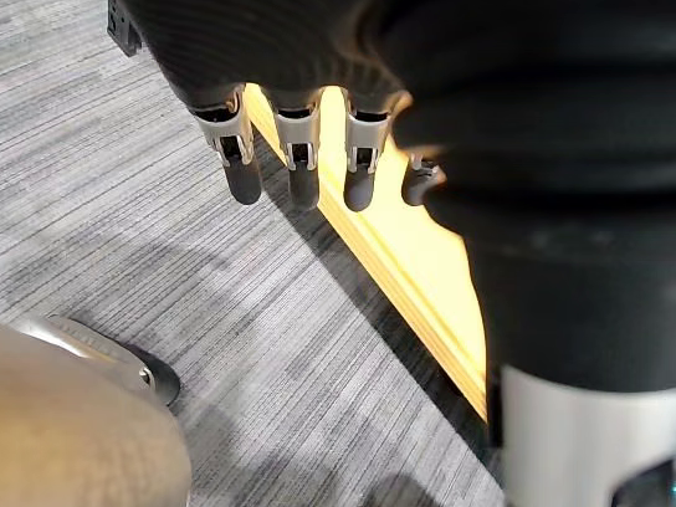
* **camera proximity the surface at x=175, y=27 vs the surface at x=235, y=469:** surface at x=175, y=27
* **shallower of the striped grey floor seen at x=108, y=239 and the surface at x=370, y=403:** striped grey floor seen at x=108, y=239
* **depth of the surface at x=274, y=13 (centimetres):** 6.2
* **the surface at x=276, y=308 depth (centimetres):** 61.8
